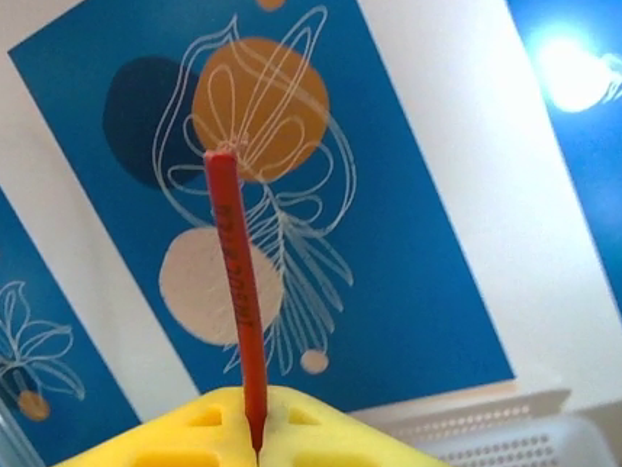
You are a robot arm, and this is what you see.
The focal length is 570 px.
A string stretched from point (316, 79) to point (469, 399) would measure forty-three centimetres.
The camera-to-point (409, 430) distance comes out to seventy-seven centimetres.
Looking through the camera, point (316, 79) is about sixty-one centimetres away.
